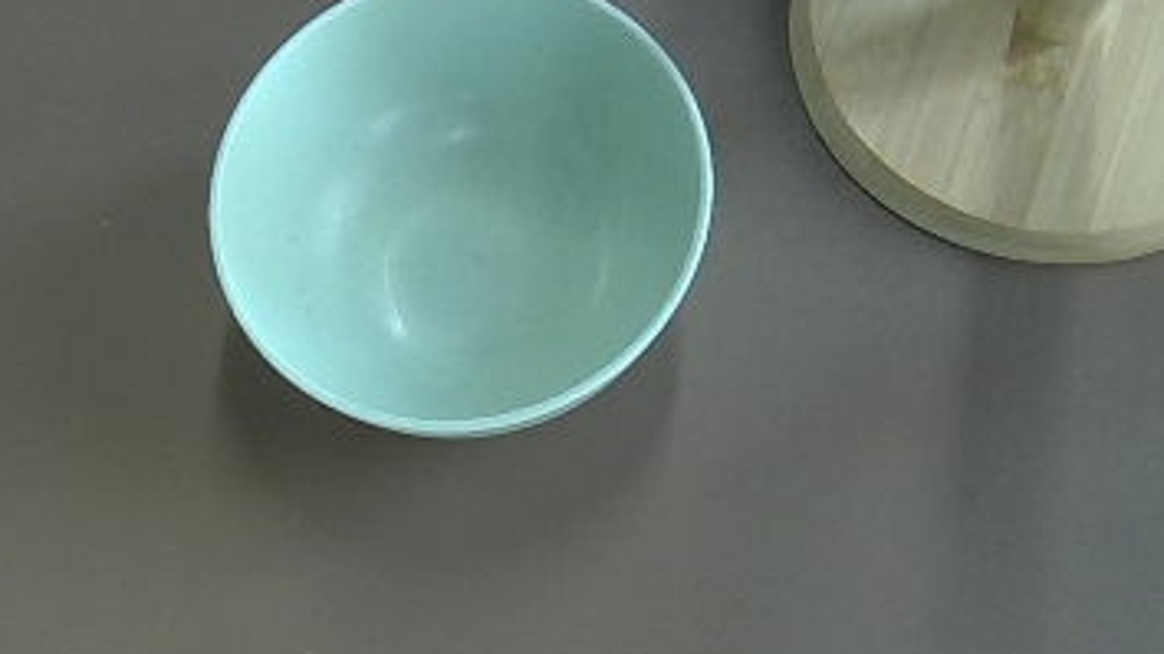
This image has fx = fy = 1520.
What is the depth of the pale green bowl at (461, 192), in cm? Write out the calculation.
Real size: about 13.3 cm
Edges: (287, 374), (636, 26)
Apparent size = sqrt((636 - 287)^2 + (374 - 26)^2) = 493 px
Depth = focal length * real size / apparent size = 1520 * 13.3 / 493 = 41.0 cm
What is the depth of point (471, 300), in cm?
44.6
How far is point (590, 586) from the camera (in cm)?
42.8
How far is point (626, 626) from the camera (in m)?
0.424
